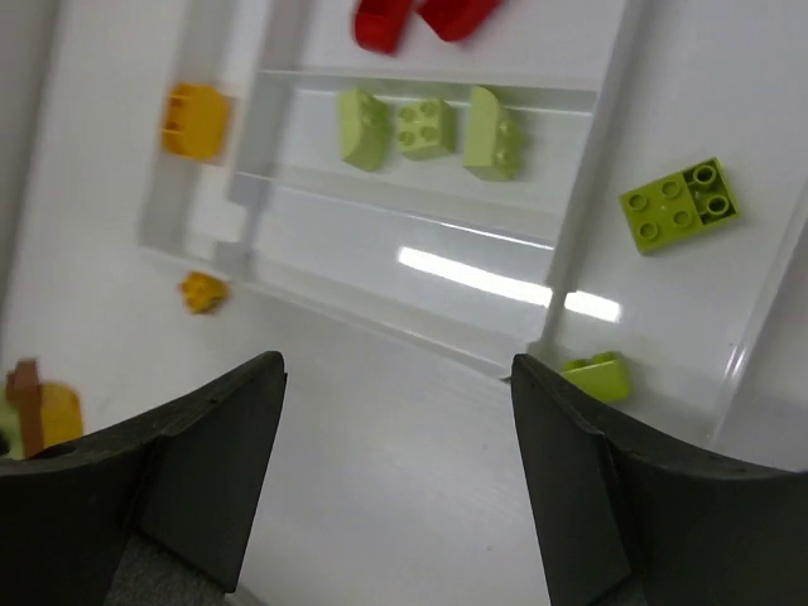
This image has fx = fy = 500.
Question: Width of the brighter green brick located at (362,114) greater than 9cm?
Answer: nope

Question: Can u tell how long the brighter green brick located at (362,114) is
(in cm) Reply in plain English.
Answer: close to 5.3cm

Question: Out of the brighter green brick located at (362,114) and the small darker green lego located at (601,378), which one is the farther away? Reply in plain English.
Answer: The brighter green brick, I'd say.

